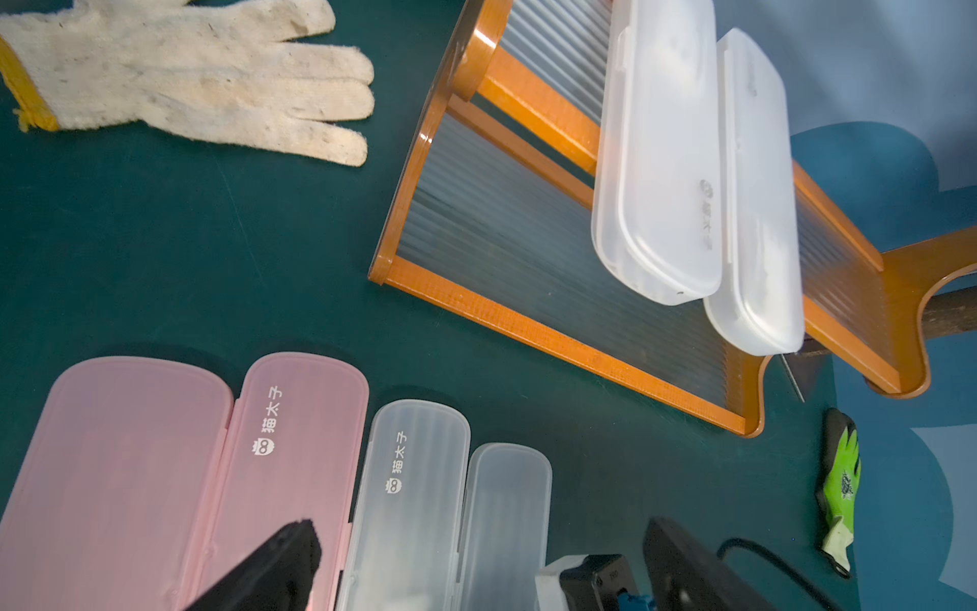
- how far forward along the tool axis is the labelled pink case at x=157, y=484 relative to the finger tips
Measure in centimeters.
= 6.9
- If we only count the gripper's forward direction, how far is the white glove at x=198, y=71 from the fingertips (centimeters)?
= 21.0
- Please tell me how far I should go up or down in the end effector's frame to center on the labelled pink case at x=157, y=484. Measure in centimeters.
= down 6.5
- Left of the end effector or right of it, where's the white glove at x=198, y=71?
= left
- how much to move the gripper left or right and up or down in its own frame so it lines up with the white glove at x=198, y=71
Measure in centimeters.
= left 18.5 and up 13.0
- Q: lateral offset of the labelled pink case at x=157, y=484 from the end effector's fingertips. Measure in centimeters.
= left 17.7
